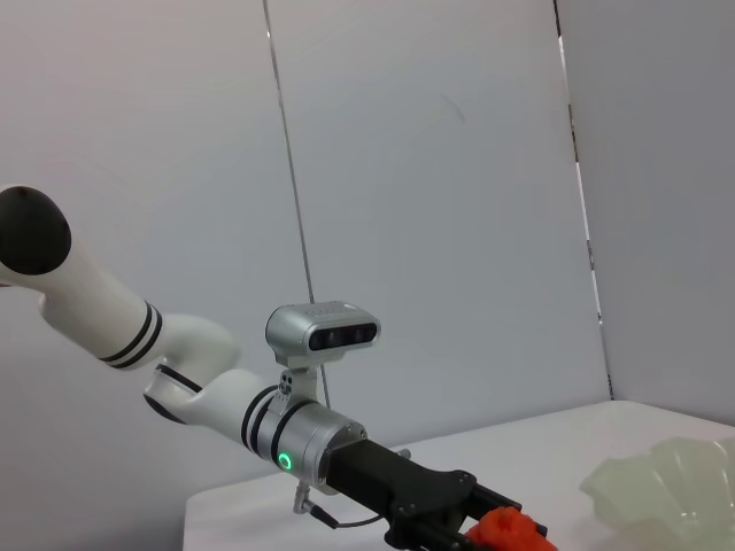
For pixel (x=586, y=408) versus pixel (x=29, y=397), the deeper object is pixel (x=586, y=408).
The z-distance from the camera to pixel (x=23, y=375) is 79.0 centimetres.
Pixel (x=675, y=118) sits 80.8 centimetres from the camera.
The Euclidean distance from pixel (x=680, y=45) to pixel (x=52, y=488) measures 86.7 centimetres.
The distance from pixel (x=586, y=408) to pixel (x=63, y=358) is 67.9 centimetres.
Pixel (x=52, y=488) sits 79.9 centimetres from the camera.
